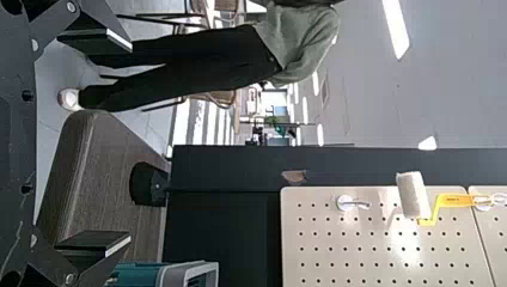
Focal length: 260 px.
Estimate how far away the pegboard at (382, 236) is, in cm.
52.0
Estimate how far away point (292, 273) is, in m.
0.499
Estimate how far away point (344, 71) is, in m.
4.456
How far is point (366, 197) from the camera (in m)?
0.543
